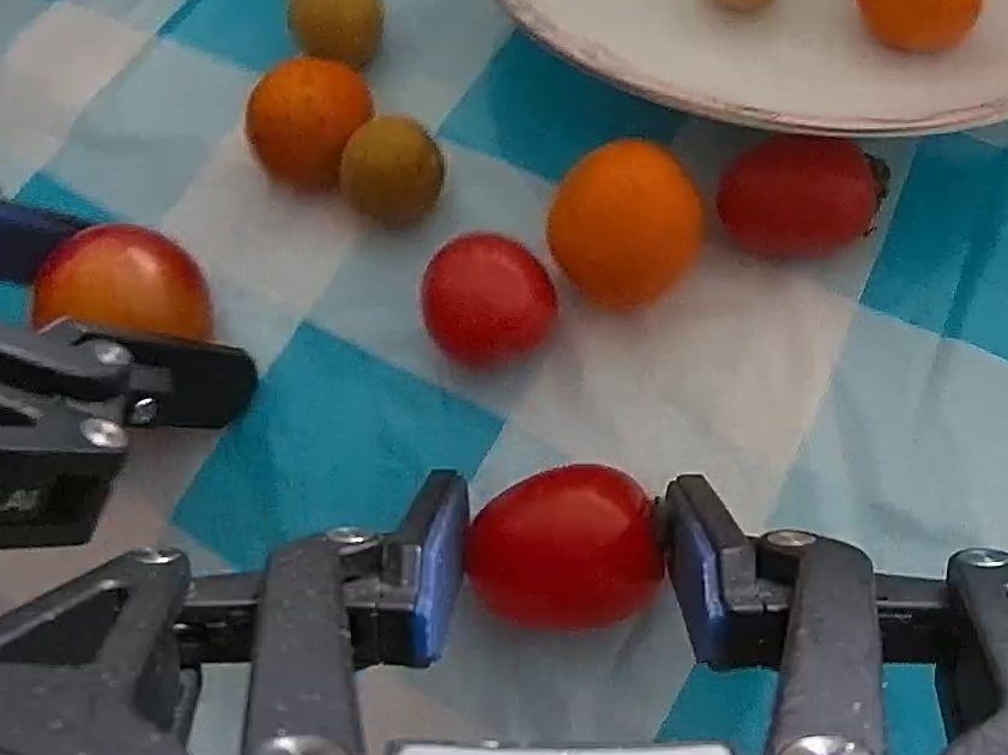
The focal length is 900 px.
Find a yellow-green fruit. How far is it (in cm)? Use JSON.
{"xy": [333, 16], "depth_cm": 22.7}
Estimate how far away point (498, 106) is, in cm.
22.9
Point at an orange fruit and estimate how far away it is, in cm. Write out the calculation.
Location: (627, 210)
Opposite edges: (569, 279), (680, 168)
Apparent size = √((680 − 569)² + (279 − 168)²) = 157 px
True size ≈ 3.2 cm
Depth = focal length × true size / apparent size = 900 × 3.2 / 157 = 18.3 cm
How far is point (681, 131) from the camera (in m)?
0.219
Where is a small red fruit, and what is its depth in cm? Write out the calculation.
Location: (567, 551)
Opposite edges: (543, 473), (578, 628)
Apparent size = √((578 − 543)² + (628 − 473)²) = 159 px
True size ≈ 2.5 cm
Depth = focal length × true size / apparent size = 900 × 2.5 / 159 = 14.2 cm
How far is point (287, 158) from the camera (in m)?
0.208
